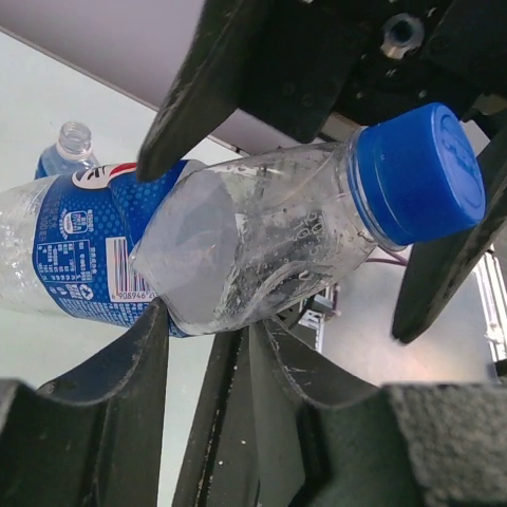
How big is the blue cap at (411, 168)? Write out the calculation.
Actual span ≈ 3.0 cm
Edge pixels: (395, 118), (435, 239)
Span in the image = √((435 − 395)² + (239 − 118)²) = 127 px
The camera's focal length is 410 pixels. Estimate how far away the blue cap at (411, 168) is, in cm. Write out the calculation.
Distance = focal length × actual span ÷ span in the image = 410 × 3.0 ÷ 127 = 9.7 cm
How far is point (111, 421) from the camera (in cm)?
6.1
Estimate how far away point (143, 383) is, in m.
0.085
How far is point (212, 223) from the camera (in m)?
0.118
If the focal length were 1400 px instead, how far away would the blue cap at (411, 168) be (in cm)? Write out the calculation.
Distance = focal length × actual span ÷ span in the image = 1400 × 3.0 ÷ 127 = 33.1 cm
